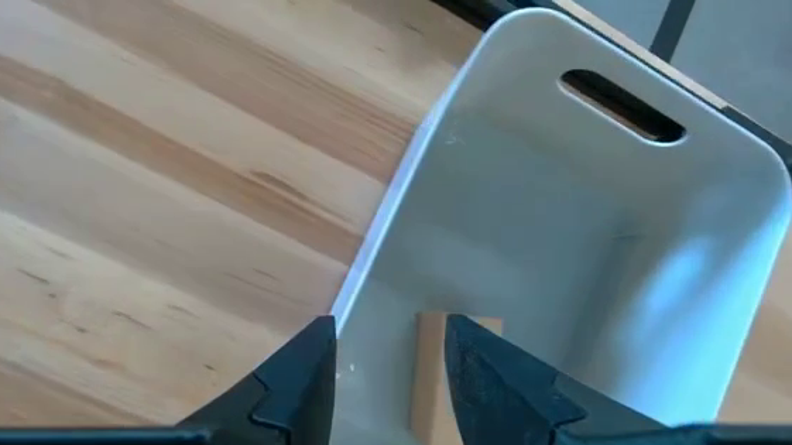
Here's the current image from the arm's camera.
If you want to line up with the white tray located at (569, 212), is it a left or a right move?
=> Right
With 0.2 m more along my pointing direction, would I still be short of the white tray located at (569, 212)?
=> No
